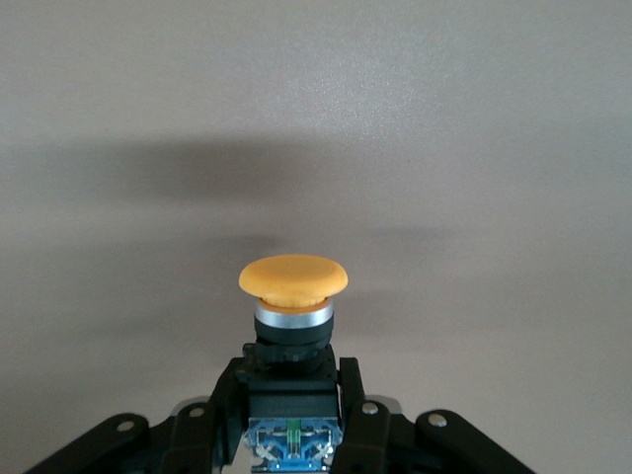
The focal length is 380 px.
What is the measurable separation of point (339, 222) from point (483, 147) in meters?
0.086

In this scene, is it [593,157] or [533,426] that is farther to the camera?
[533,426]

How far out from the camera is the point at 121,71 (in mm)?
181

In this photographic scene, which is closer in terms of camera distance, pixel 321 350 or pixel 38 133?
pixel 321 350

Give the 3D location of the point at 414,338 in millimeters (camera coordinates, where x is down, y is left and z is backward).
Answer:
(60, -57, -228)

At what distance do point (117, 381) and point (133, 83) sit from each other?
168mm

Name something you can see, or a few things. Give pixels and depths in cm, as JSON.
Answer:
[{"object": "orange-yellow cap", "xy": [293, 280], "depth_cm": 12.8}]

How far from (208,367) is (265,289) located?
0.124 meters

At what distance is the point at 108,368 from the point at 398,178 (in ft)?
0.652

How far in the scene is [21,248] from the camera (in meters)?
0.200

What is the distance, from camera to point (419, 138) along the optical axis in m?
0.198

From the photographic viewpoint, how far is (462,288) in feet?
0.727

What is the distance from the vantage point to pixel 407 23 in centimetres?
18.3

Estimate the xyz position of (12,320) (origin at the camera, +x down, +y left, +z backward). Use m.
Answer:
(0.046, 0.170, -0.211)

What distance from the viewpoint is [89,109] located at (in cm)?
18.5

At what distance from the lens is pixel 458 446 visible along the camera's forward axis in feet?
0.315

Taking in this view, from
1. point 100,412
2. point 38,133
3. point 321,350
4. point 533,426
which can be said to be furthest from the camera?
point 533,426

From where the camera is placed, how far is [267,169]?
0.197 metres
